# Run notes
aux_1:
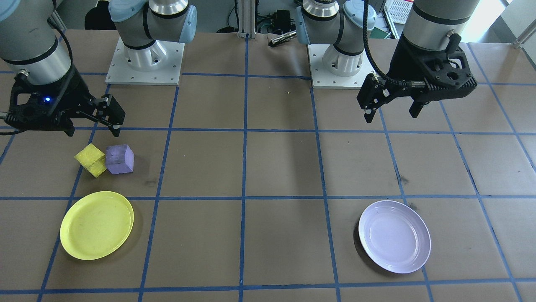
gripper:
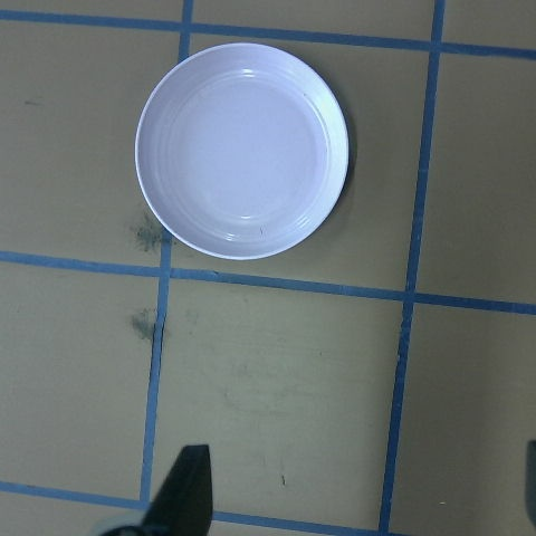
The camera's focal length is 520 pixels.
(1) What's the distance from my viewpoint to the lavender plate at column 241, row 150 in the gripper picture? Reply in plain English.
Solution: The depth is 0.499m.
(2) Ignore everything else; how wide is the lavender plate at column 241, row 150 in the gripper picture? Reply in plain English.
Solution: Somewhere near 0.200m.
